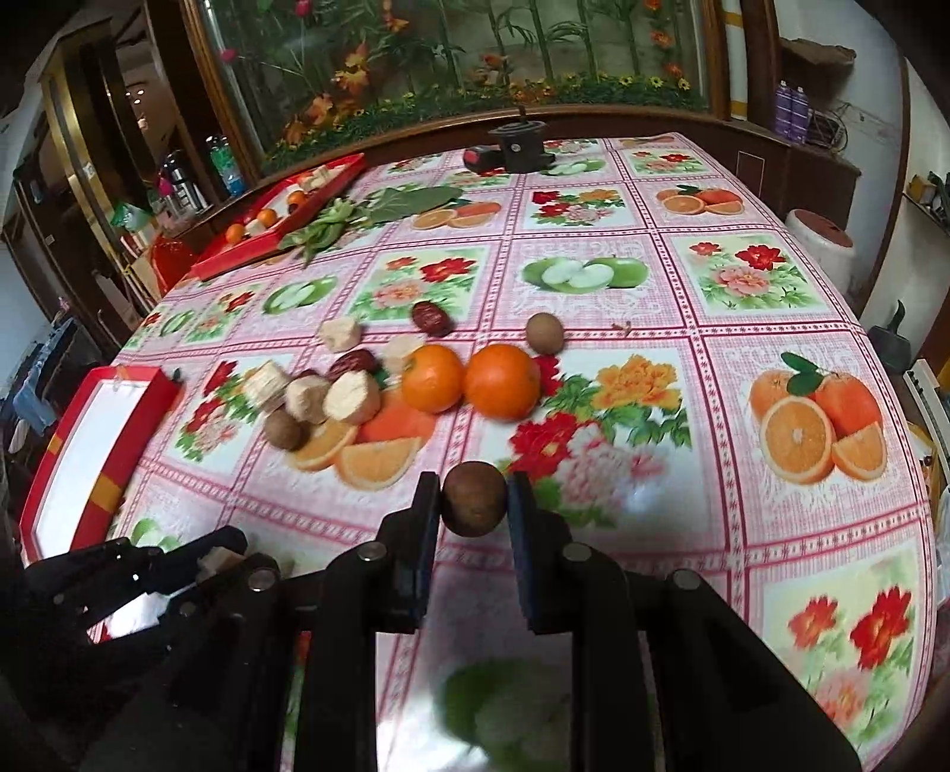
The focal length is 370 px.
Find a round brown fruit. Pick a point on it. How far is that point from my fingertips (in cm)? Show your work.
Where the fingertips would meet: at (473, 492), depth ≈ 12.9 cm
Round brown fruit: at (474, 500), depth ≈ 10.2 cm
Forward = object depth − fingertip depth = 10.2 − 12.9 = -2.7 cm
Right of the fingertips ≈ 0.0 cm
Down from the fingertips ≈ -0.5 cm
Distance = √(forward² + right² + down²) = √((-2.7)² + 0.0² + (-0.5)²) = 2.7 cm
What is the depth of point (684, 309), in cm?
16.0
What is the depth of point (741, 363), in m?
0.13
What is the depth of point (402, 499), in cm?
13.3
